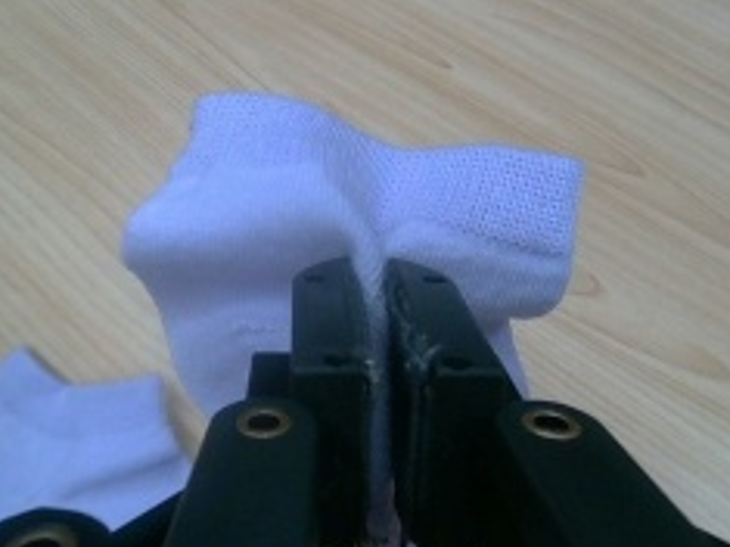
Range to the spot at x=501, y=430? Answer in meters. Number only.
0.070
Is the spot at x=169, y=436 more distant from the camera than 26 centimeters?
No.
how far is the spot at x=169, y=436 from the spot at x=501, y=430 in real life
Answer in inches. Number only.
6.0
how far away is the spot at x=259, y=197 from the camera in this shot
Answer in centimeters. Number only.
9.4
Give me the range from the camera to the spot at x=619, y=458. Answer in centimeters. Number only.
6.5
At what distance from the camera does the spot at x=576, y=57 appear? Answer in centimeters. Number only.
34.0
